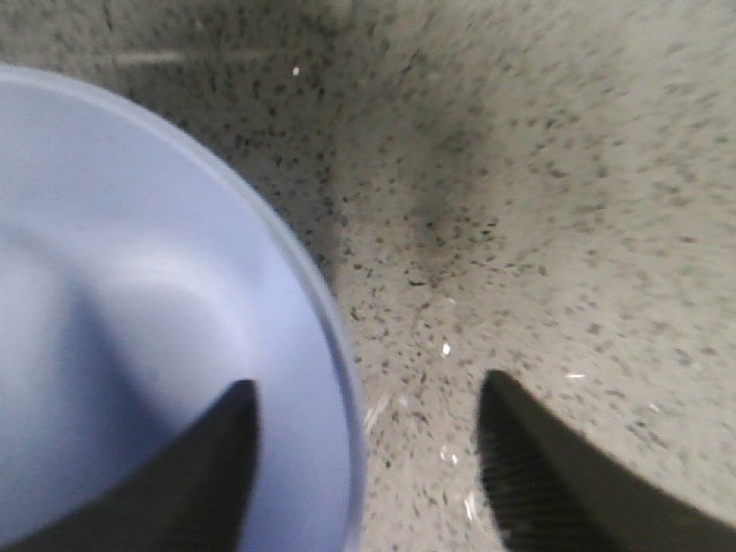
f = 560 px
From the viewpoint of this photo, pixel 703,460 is 17 cm away.
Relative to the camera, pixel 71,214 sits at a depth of 16 cm.
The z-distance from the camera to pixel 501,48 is 17 cm.
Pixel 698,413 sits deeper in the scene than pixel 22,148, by 4 cm.
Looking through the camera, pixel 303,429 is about 15 cm away.
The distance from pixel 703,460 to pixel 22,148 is 20 cm.
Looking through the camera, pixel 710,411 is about 17 cm away.
